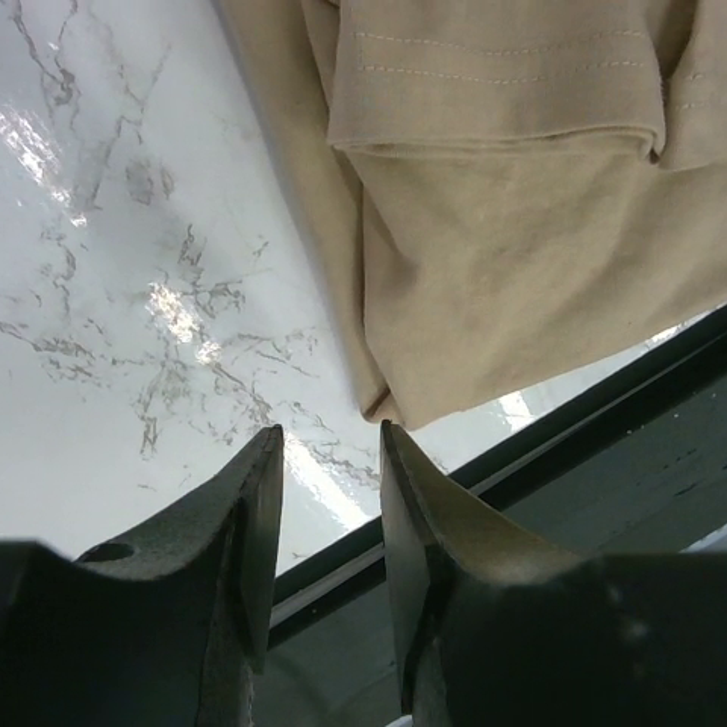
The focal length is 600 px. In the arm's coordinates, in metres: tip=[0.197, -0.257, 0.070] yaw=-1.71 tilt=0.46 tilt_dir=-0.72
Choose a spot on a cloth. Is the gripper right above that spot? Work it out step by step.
Cloth: at (533, 182)
Spot straight below the gripper: (282, 335)
Gap right in the picture: about 0.081 m
Gap up in the picture: about 0.049 m
Picture right, in the arm's axes = (cos(yaw), sin(yaw)) = (cos(-1.71), sin(-1.71)) = (-0.139, -0.990)
Picture up, in the arm's axes = (-sin(yaw), cos(yaw)) = (0.990, -0.139)
Move = gap right * picture right + gap up * picture up = 0.081 * (-0.139, -0.990) + 0.049 * (0.990, -0.139) = (0.037, -0.087) m
Target = tip + move = (0.197, -0.257) + (0.037, -0.087) = (0.234, -0.344) m
Length of the move = sqrt(0.037^2 + (-0.087)^2) = 0.095 m
Lined up (within 0.02 m)? 0.095 >= 0.02, so no
